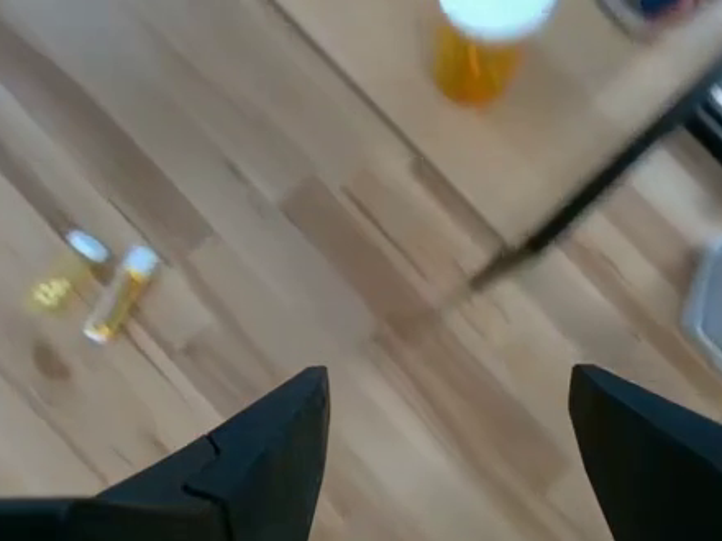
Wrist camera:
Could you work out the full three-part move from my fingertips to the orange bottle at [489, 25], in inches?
Right by 0.7 inches, then up by 3.1 inches, then forward by 4.6 inches.
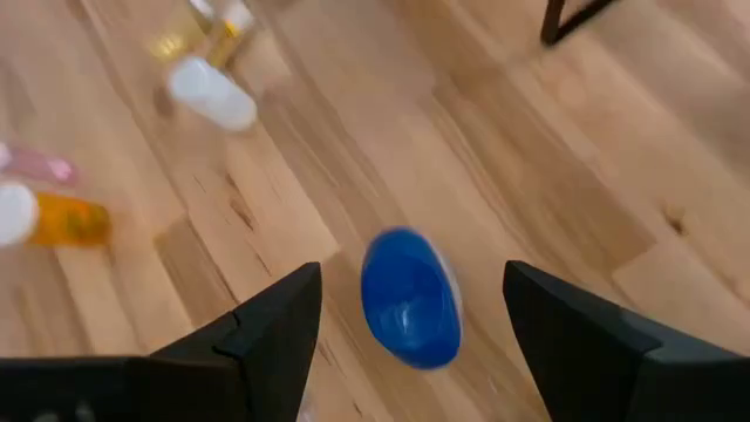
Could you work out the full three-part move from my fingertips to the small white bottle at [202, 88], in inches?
Left by 5.2 inches, then up by 1.7 inches, then forward by 6.7 inches.
